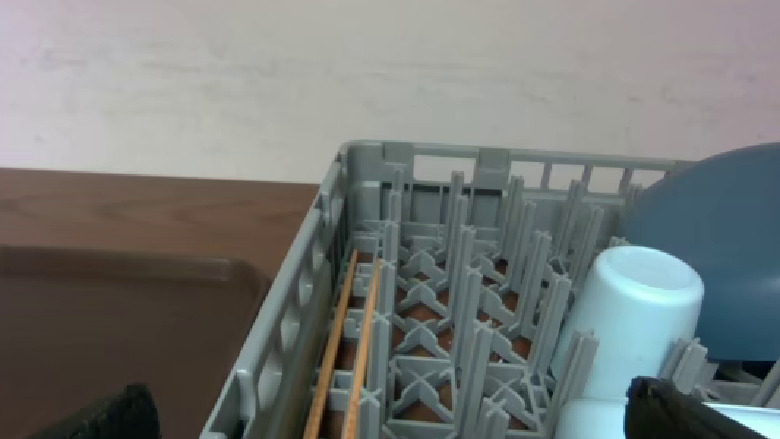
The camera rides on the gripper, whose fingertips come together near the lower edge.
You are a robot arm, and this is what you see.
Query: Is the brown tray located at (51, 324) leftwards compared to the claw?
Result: Yes
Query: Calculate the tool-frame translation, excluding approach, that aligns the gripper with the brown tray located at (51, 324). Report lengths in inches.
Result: 10.1 to the left, 5.3 down
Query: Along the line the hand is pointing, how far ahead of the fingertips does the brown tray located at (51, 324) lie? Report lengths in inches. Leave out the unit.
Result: 9.2
